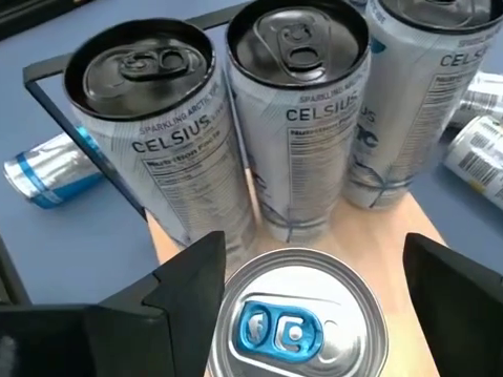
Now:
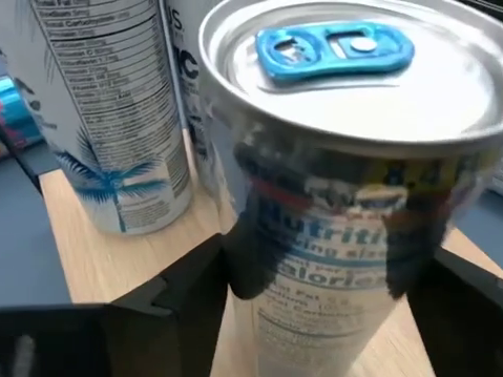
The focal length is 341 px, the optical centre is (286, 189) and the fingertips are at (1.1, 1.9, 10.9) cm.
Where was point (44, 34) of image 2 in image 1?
[150, 172]
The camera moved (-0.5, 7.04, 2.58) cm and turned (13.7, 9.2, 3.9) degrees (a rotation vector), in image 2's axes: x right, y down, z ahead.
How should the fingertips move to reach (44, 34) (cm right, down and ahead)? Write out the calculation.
In image 1: (150, 172)
Lens distortion: small
With the camera's turn undone = (150, 172) rotated by (-13.7, -9.2, -3.9) degrees = (80, 269)
Disparity in y = 269 - 34 = 235 px
Pixels from centre = 269 - 189 = 80 px
Depth = (focal length * move down - pixels from centre * move ahead) / disparity = (341 * 7.04 - 80 * 2.58) / 235 = (2400.64 - 206.4) / 235 = 2194.24 / 235 = 9.3 cm
Right of the camera = (x - centre x) * depth / focal length = (44 - 286) * 9.3 / 341 = -6.6 cm
Down from the camera = (y - centre y) * depth / focal length = (34 - 189) * 9.3 / 341 = -4.2 cm
Offset = (right, down, depth) - fingertips = (-6.6, -4.2, 9.3) - (1.1, 1.9, 10.9) = (-7.7, -6.1, -1.6) cm
Is that point where the fingertips would close? no
